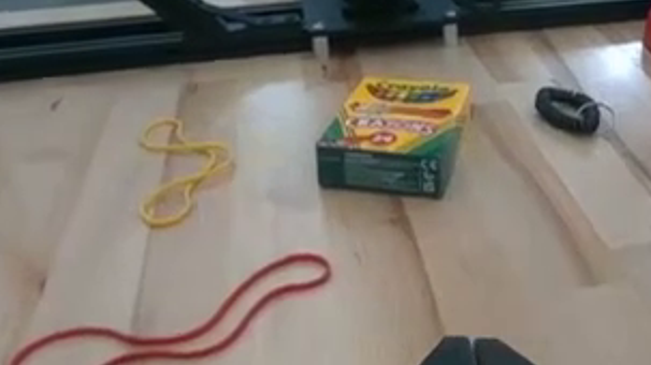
The spot at pixel x=572, y=48 is further than the spot at pixel x=56, y=172 by how much in cm? Roughly is fine. Just the number. 10
what is distance of the spot at pixel x=89, y=63 to the camera
Use cm. Roughly is fine. Just the number. 59
Would the spot at pixel x=336, y=74 be more than 30 cm from the camera in this shot? Yep
